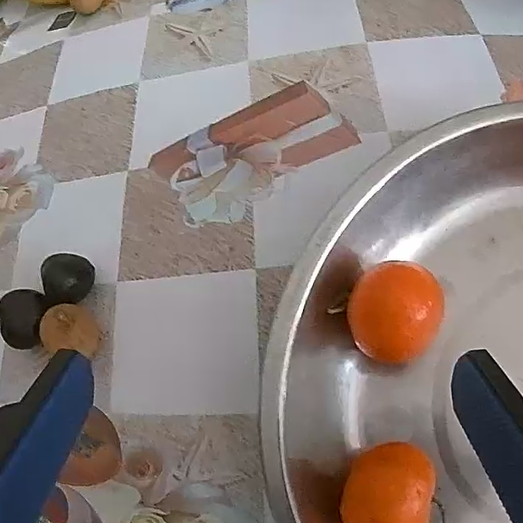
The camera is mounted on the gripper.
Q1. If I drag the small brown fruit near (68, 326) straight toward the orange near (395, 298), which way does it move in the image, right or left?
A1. Right.

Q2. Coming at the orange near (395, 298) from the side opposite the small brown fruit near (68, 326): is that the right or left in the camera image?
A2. Right.

